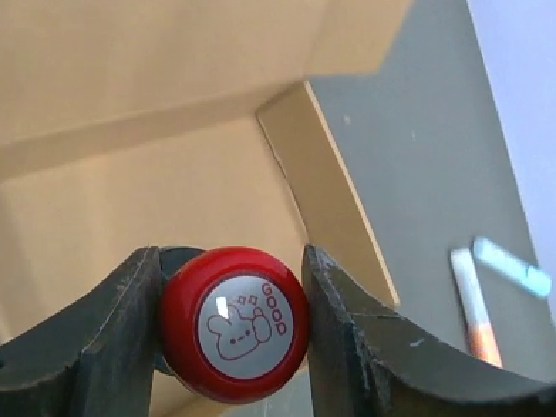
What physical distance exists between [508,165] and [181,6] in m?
0.51

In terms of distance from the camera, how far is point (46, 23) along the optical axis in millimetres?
241

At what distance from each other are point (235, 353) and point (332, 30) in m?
0.32

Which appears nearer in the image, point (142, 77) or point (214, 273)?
point (214, 273)

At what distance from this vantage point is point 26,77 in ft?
0.83

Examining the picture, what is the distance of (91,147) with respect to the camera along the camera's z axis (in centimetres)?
34.4

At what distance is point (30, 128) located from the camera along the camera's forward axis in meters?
0.28

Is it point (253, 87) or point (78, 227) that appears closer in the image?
point (78, 227)

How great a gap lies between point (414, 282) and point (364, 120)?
160mm

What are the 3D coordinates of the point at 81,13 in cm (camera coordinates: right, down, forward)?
(-9.2, -9.2, 25.0)

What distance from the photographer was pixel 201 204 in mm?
408

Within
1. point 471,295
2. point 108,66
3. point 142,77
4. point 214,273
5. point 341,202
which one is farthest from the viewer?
point 471,295

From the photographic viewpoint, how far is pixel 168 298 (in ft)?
0.37

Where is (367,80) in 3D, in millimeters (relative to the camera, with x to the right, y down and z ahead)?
(89, -128, 561)

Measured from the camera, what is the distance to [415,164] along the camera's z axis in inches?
22.64

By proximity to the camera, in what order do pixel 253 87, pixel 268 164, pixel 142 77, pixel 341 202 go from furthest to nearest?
pixel 268 164
pixel 341 202
pixel 253 87
pixel 142 77

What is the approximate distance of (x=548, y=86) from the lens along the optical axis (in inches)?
27.88

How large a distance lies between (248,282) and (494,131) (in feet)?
2.07

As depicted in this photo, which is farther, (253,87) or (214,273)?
(253,87)

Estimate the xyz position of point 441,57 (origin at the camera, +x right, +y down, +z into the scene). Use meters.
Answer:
(0.187, -0.174, 0.651)

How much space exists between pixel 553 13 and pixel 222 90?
52.7 centimetres

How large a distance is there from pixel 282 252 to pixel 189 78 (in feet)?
0.55

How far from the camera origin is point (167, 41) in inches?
11.81
